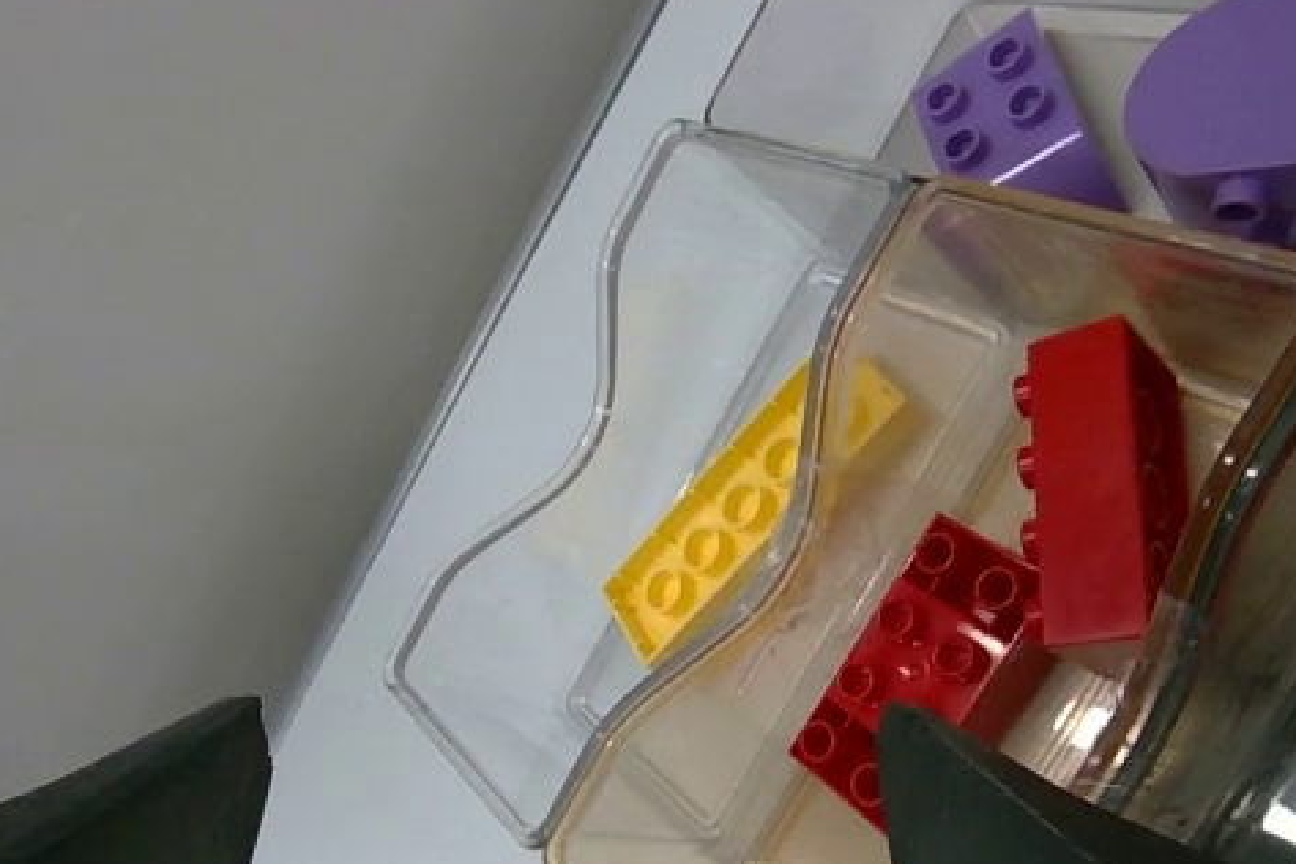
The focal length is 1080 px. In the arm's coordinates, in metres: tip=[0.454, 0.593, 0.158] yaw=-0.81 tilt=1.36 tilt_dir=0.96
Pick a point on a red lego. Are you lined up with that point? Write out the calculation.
Red lego: pixel (1097, 400)
Where the gripper would land if it went straight down: (965, 848)
Gap right in the image ~ 0.054 m
Gap up in the image ~ 0.071 m
Image right, in the arm's axes = (cos(yaw), sin(yaw)) = (cos(-0.81), sin(-0.81)) = (0.689, -0.724)
Image up, in the arm's axes = (-sin(yaw), cos(yaw)) = (0.724, 0.689)
Move = gap right * image right + gap up * image up = 0.054 * (0.689, -0.724) + 0.071 * (0.724, 0.689) = (0.089, 0.010) m
Target = tip + move = (0.454, 0.593) + (0.089, 0.010) = (0.543, 0.603) m
Length of the move = sqrt(0.089**2 + 0.010**2) = 0.090 m
Lined up (within 0.02 m)? 0.090 >= 0.02, so no
